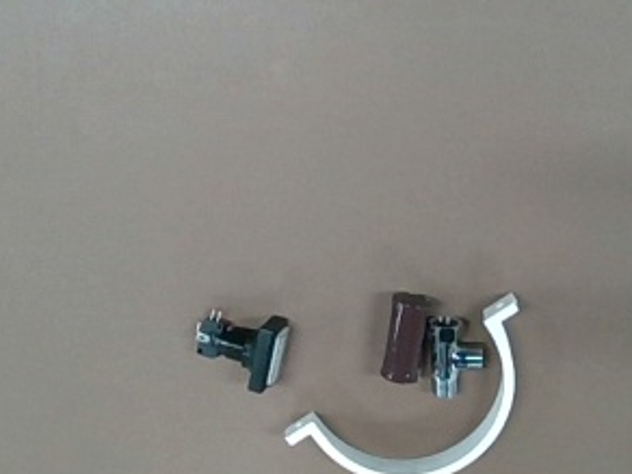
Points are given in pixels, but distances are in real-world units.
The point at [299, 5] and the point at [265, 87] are 2.4 inches apart.
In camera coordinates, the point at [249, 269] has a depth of 24.5 inches.
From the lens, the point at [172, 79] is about 23.5 inches away.
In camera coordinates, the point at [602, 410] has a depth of 24.3 inches.
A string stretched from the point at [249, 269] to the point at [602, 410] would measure 11.2 inches.
